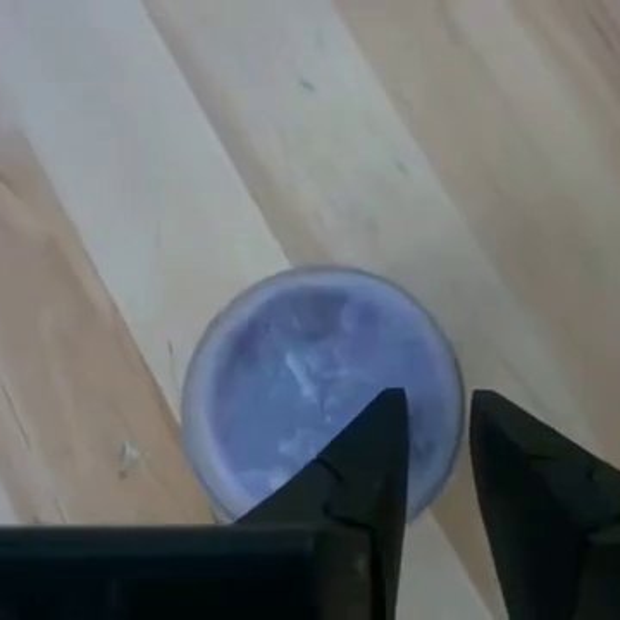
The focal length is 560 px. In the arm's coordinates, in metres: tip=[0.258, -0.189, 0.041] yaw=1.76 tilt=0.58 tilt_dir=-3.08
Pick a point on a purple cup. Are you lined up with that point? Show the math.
Purple cup: pixel (322, 395)
Going straight down, the gripper lands at: (440, 413)
Gap right in the picture ≈ -0.024 m
Gap up in the picture ≈ 0.004 m
Picture right, in the arm's axes = (cos(yaw), sin(yaw)) = (cos(1.76), sin(1.76)) = (-0.188, 0.982)
Picture up, in the arm's axes = (-sin(yaw), cos(yaw)) = (-0.982, -0.188)
Move = gap right × picture right + gap up × picture up = -0.024 × (-0.188, 0.982) + 0.004 × (-0.982, -0.188) = (0.001, -0.024) m
Goal = tip + move = (0.258, -0.189) + (0.001, -0.024) = (0.259, -0.213) m
Distance to move = √(0.001² + (-0.024)²) = 0.024 m
Lined up (within 0.02 m)? 0.024 ≥ 0.02, so no
